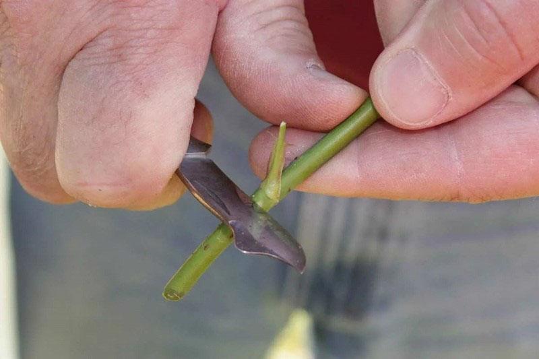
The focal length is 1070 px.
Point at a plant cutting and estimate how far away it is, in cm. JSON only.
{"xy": [272, 192], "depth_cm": 25.2}
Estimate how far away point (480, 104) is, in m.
0.260
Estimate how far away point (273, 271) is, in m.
0.351
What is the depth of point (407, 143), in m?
0.265
